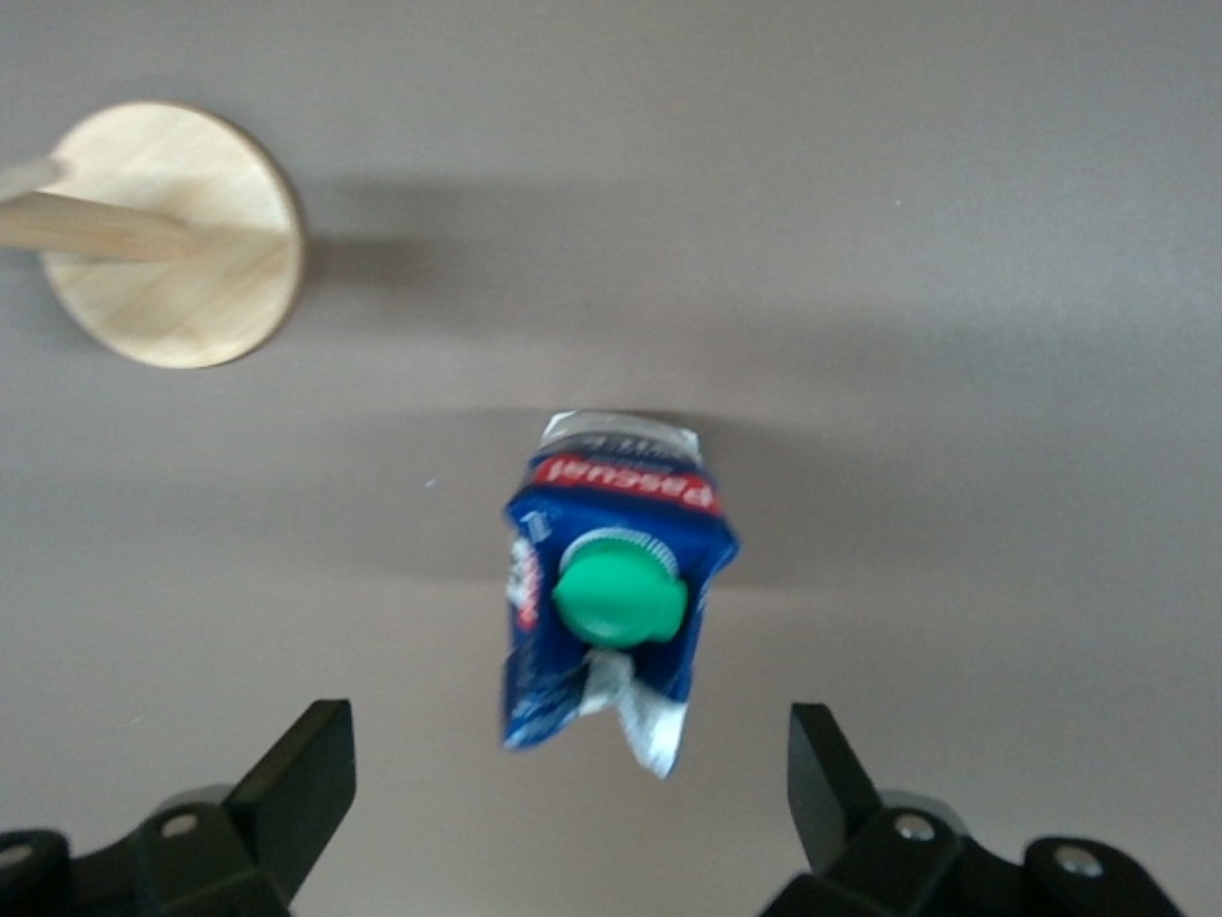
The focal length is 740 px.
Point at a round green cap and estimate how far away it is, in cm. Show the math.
Position in the image: (617, 597)
Opposite edges: (564, 571), (681, 624)
Size in pixels = √((681 - 564)² + (624 - 571)²) = 128 px
Physical size ≈ 3.6 cm
Distance = focal length × physical size / size in pixels = 740 × 3.6 / 128 = 20.8 cm
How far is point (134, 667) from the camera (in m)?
0.42
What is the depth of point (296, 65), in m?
0.35
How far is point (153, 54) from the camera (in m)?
0.35
